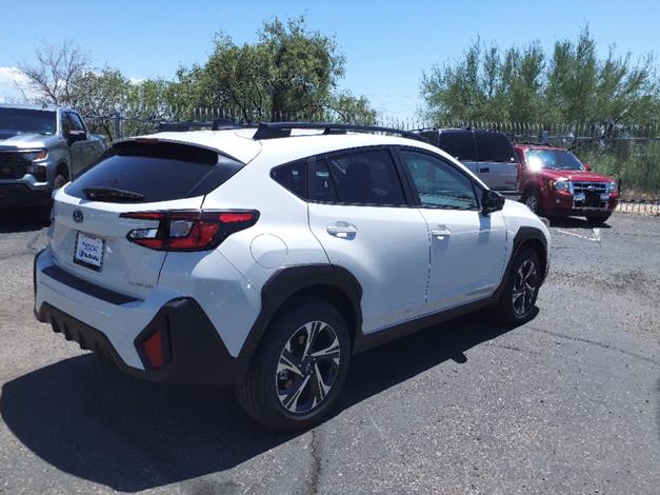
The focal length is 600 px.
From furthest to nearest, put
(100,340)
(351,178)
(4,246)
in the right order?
(4,246), (351,178), (100,340)

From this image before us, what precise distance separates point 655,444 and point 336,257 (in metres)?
2.16

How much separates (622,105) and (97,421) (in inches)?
996

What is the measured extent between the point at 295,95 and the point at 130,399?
893 inches

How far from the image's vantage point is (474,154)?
39.4 feet

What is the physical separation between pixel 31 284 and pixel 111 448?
3.66 m

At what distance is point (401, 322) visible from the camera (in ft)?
13.6

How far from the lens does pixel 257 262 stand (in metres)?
3.08

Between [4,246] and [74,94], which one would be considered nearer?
[4,246]

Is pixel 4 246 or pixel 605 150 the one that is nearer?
pixel 4 246

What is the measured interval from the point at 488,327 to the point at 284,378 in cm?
274

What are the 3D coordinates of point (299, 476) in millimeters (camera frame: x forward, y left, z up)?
(3078, 157, -1176)

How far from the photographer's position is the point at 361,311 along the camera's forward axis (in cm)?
374

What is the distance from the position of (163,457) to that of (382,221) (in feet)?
6.21

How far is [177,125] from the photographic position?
4493mm

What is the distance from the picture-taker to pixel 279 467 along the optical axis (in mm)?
3156

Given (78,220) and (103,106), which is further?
(103,106)

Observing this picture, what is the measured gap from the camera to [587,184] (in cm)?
1244

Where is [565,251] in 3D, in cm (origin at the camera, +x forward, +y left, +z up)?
(949, -373, -6)

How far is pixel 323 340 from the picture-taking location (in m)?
3.59

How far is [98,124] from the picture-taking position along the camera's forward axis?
18.9 m

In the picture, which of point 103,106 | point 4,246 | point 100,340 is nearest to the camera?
point 100,340

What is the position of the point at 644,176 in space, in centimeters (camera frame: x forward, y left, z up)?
(1900, -996, 225)
